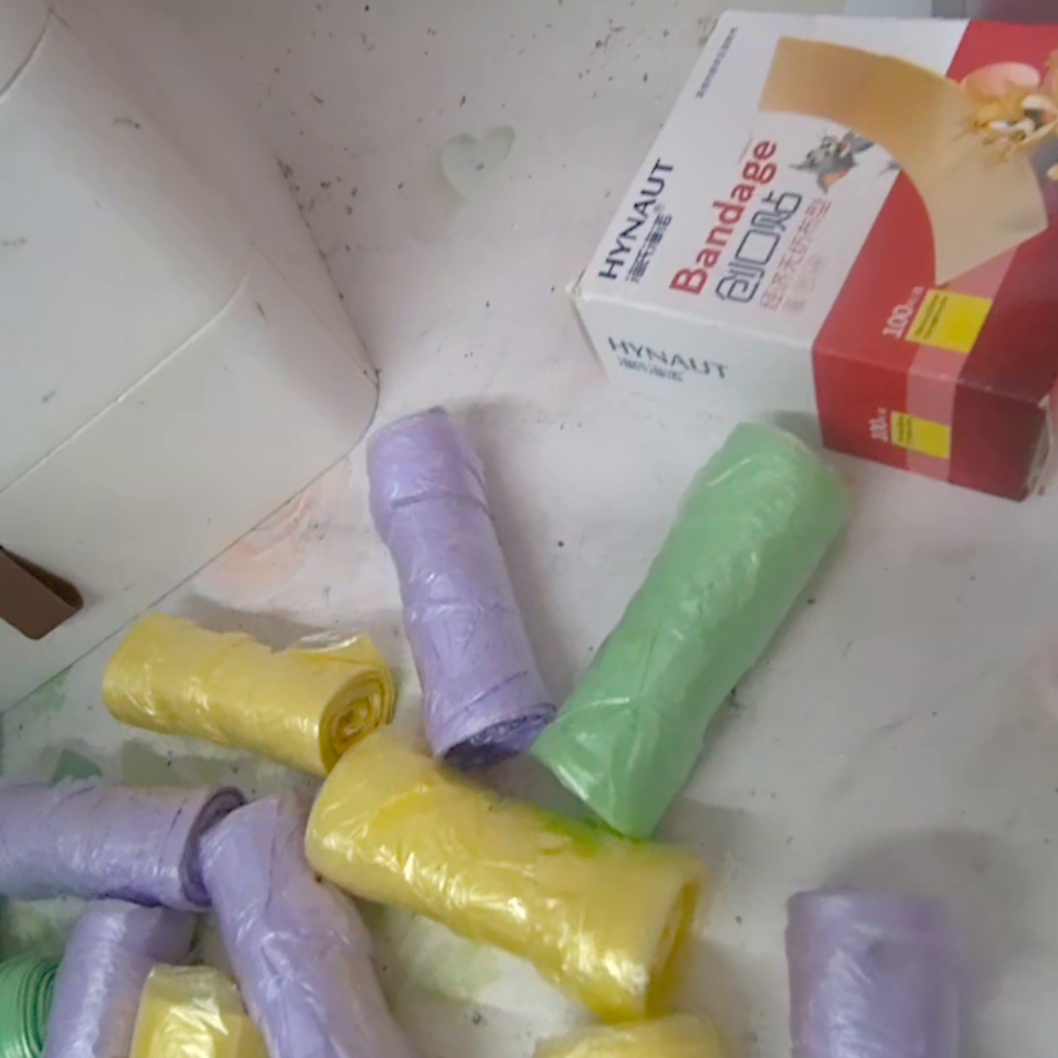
<question>Depth estimate for the green roll at pixel 757,524, please. Measure in millimeters. Tell me briefly.</question>
<answer>The depth is 234 mm.</answer>
<question>What is the length of the green roll at pixel 757,524 at its widest or tallest, whichever is longer, in millimeters? Tell me briefly.</question>
<answer>Best guess, 104 mm.</answer>
<question>Any idea how wide the green roll at pixel 757,524 is, in millimeters? Tell me briefly.</question>
<answer>Somewhere near 35 mm.</answer>
